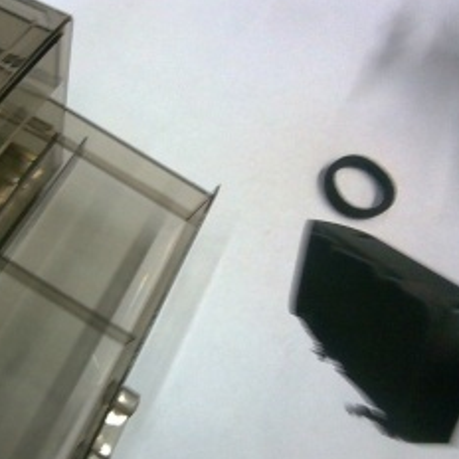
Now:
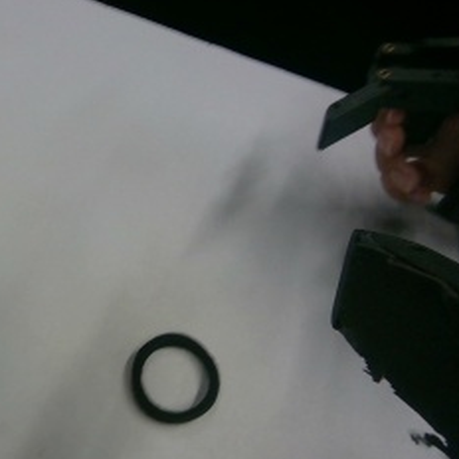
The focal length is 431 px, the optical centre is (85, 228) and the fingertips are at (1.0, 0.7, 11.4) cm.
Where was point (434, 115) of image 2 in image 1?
out of view
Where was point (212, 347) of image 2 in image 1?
[386, 166]
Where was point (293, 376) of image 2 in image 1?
[448, 191]
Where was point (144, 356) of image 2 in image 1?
[333, 171]
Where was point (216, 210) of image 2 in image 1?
[374, 60]
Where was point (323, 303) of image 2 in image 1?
out of view
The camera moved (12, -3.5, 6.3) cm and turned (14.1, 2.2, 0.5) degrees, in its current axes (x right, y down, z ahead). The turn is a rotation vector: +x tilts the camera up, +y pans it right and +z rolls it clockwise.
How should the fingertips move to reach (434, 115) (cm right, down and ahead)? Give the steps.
Match in image 1: out of view, so can't triangulate
Depth ~ 23.2 cm
Right of the camera ~ 19.0 cm
Down from the camera ~ -6.1 cm
Offset = (right, down, depth) - fingertips = (19.0, -6.1, 23.2) - (1.0, 0.7, 11.4) = (18.0, -6.8, 11.8) cm
Would closing now pinch that exact spot? no
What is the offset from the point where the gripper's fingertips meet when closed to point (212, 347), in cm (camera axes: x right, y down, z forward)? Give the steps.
Match in image 1: (386, 166)
Lens distortion: small
Corrected for the turn = (386, 166) rotated by (-14.1, -2.2, -0.5) degrees = (360, 270)
Disparity in x = 360 - 212 = 148 px
Pixels from centre = 360 - 85 = 275 px
Depth = (focal length * move right - pixels from centre * move ahead) / disparity = (431 * 12 - 275 * 6.3) / 148 = (5172 - 1732.5) / 148 = 3439.5 / 148 = 23.2 cm
Right of the camera = (x - centre x) * depth / focal length = (212 - 85) * 23.2 / 431 = 6.8 cm
Down from the camera = (y - centre y) * depth / focal length = (347 - 228) * 23.2 / 431 = 6.4 cm
Offset = (right, down, depth) - fingertips = (6.8, 6.4, 23.2) - (1.0, 0.7, 11.4) = (5.8, 5.7, 11.8) cm
Would closing now pinch that exact spot? no
